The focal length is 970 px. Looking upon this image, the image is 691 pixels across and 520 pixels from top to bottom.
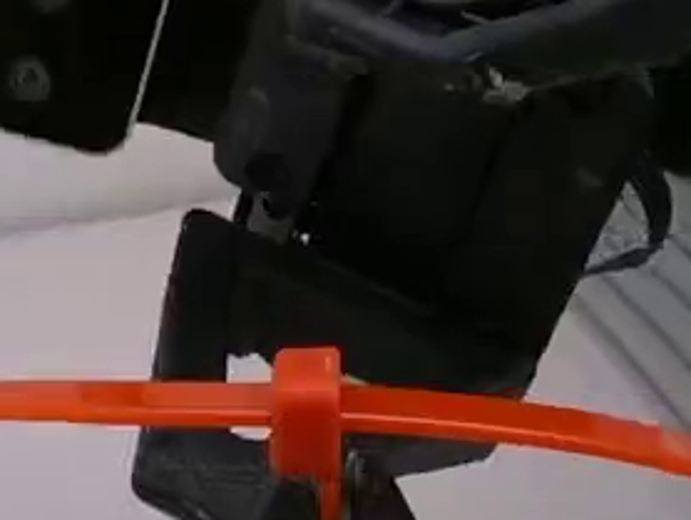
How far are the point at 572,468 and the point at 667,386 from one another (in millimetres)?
91

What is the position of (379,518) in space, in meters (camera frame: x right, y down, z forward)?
(0.003, 0.021, 0.081)

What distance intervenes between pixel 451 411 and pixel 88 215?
866 mm

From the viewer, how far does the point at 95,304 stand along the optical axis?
0.814 meters

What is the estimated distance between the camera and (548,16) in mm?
101

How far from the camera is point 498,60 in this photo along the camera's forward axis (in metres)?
0.094

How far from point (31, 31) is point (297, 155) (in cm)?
5.4

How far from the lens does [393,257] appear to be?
17.9cm

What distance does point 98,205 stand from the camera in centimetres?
92.9

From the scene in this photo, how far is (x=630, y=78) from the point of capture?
153mm

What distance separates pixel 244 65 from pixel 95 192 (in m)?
0.783

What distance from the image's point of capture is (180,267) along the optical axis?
157 millimetres

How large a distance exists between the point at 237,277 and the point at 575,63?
0.072 meters

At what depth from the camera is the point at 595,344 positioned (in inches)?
29.41

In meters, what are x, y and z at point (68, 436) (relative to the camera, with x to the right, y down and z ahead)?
(-0.191, 0.120, 0.677)

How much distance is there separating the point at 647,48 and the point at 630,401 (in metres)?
0.604

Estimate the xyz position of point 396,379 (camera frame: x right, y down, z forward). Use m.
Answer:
(0.008, 0.019, 0.163)

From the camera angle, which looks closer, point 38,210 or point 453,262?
point 453,262

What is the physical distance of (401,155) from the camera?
0.172 meters
